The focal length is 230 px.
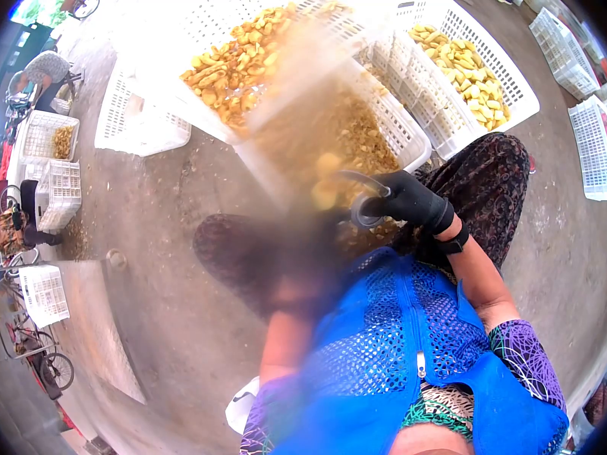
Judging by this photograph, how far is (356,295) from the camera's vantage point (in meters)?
0.35

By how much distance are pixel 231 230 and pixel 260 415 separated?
0.981 ft

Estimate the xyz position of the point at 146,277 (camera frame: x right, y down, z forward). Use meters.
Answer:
(-0.740, 0.233, 0.902)

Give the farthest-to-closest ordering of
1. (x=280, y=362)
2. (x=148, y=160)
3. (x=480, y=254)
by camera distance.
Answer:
1. (x=148, y=160)
2. (x=280, y=362)
3. (x=480, y=254)

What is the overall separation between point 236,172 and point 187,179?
22.1 centimetres

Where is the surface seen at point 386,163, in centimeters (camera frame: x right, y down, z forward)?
(24.1, -18.5, 62.8)

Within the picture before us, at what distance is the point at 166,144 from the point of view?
2.632 ft

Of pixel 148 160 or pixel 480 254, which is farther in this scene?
pixel 148 160

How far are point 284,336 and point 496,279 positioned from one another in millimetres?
344

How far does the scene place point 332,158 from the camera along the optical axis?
28.7 centimetres

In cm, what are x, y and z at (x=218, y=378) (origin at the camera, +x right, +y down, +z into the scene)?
(-39.3, 70.6, 86.7)

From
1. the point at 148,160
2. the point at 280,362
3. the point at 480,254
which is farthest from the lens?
the point at 148,160

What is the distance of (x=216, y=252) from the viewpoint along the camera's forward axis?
0.38m

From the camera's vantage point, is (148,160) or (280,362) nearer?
(280,362)

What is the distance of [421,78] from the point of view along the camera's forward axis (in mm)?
496

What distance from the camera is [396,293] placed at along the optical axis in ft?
1.07

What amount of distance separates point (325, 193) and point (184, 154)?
2.626 ft

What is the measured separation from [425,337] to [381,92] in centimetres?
48.3

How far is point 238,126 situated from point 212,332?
2.650 ft

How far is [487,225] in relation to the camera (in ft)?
0.98

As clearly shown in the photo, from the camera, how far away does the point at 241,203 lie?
810 millimetres

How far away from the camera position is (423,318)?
237 millimetres
